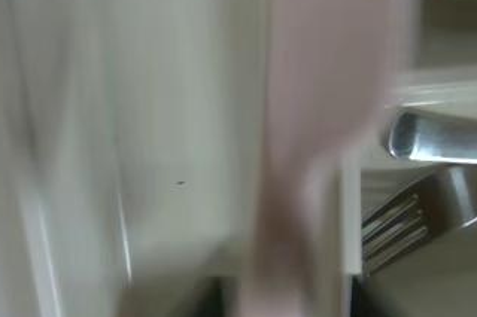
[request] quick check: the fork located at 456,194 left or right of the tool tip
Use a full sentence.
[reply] To center on the fork located at 456,194, the arm must translate right.
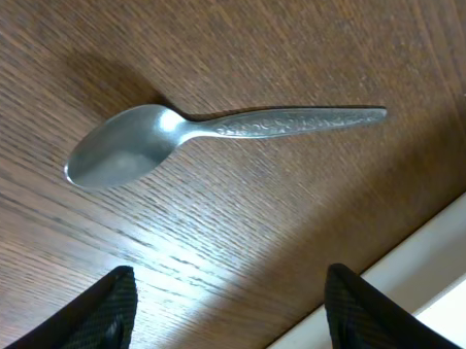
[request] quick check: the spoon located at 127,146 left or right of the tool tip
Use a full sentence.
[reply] To center on the spoon located at 127,146, the arm must translate left.
